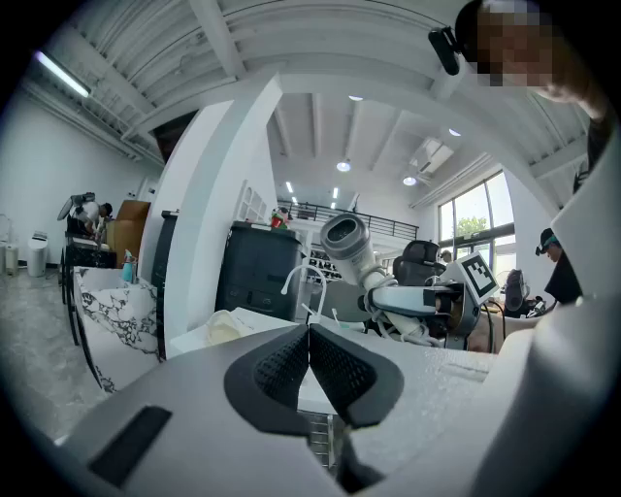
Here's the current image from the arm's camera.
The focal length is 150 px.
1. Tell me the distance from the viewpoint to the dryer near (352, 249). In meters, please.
0.20 m
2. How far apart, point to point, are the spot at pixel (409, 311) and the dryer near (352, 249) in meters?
0.11 m
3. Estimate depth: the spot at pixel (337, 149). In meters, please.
5.62 m
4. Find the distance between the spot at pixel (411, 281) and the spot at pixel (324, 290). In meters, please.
0.76 m
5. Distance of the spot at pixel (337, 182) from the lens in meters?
6.41 m
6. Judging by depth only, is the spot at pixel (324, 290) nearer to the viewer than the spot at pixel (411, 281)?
Yes
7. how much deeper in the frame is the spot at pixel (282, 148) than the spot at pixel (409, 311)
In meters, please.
5.55 m
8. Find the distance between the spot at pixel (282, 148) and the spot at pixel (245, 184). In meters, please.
4.96 m
